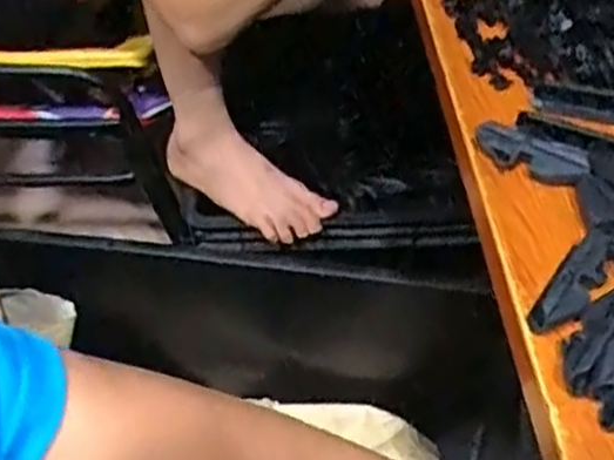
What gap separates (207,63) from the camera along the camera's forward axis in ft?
2.711

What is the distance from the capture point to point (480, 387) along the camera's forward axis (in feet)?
3.621

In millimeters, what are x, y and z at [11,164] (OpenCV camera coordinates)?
(-401, -88, 1116)

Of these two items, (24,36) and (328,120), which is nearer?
(24,36)

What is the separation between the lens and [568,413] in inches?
16.51

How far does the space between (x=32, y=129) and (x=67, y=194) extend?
246mm

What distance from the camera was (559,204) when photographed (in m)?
0.518

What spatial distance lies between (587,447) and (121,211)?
1.019 m

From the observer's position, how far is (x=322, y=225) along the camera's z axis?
908mm

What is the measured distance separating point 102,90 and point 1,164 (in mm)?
201

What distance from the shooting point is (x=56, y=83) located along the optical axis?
999 mm

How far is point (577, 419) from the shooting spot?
0.417 meters

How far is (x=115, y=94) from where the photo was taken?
3.406 ft

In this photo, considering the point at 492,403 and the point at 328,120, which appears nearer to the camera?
the point at 492,403

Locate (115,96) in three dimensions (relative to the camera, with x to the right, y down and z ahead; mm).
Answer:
(-241, -168, 1041)

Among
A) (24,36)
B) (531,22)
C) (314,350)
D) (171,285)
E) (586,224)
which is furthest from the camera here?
(24,36)

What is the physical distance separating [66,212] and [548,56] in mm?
914

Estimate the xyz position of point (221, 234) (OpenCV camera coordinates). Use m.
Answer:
(-0.096, 0.005, 0.929)

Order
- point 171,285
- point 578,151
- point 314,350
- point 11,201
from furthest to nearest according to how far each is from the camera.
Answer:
point 11,201 → point 314,350 → point 171,285 → point 578,151

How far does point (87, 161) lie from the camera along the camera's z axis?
1.141m

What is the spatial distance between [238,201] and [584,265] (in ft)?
1.679

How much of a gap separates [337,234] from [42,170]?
463 millimetres
